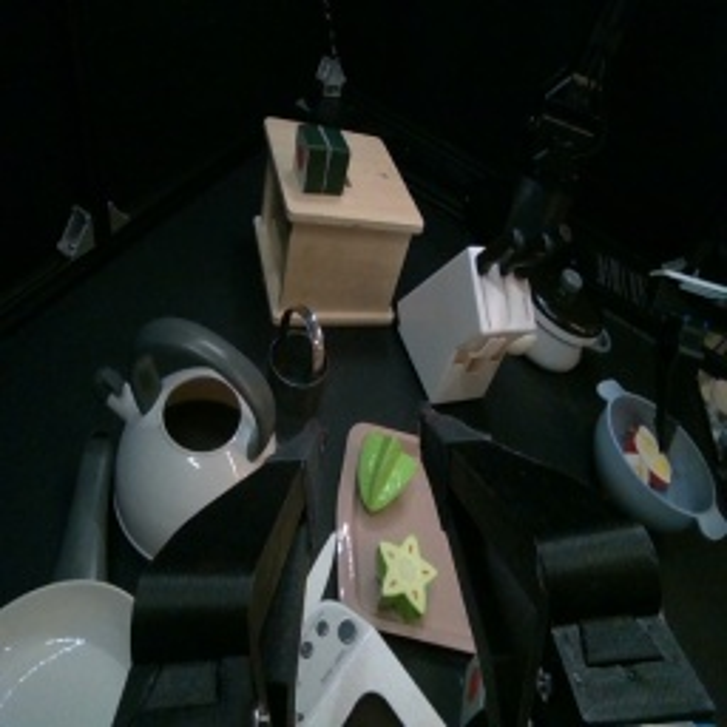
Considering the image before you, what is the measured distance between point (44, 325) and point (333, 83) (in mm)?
622

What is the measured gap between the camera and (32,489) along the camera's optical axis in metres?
0.364

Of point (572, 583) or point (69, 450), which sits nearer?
point (572, 583)

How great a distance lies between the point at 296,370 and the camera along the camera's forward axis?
469mm

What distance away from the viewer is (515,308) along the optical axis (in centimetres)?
49.3

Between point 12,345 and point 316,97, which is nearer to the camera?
point 12,345

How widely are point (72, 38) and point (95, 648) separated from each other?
41.0cm

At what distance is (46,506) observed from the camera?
360 millimetres

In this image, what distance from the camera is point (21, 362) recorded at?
1.387ft

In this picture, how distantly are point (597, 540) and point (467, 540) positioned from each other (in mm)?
39

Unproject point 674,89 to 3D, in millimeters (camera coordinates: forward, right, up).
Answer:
(729, 512, 345)

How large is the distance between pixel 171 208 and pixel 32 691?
449 mm

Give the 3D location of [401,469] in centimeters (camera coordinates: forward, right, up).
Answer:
(44.0, 3.6, -7.6)

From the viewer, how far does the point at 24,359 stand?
1.396 feet

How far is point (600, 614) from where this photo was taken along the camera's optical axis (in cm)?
6.2

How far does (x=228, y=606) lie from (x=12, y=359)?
1.586ft

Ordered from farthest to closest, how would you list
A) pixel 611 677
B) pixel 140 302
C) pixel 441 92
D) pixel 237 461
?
pixel 441 92 > pixel 140 302 > pixel 237 461 > pixel 611 677

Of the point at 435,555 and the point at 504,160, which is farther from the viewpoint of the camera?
the point at 504,160

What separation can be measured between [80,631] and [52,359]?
0.735 ft

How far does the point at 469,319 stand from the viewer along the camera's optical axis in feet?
1.561

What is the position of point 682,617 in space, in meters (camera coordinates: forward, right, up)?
(0.481, 0.347, -0.205)

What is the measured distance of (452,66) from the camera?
82.5 centimetres

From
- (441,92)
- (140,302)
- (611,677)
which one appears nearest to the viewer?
(611,677)
